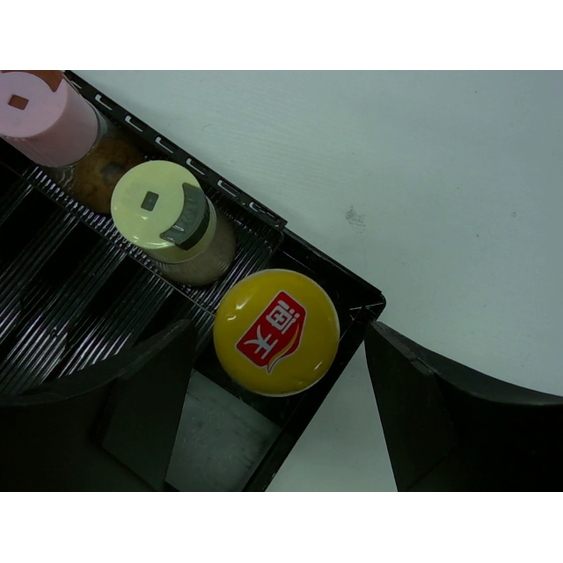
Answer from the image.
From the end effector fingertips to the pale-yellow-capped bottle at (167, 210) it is 8.0 cm.
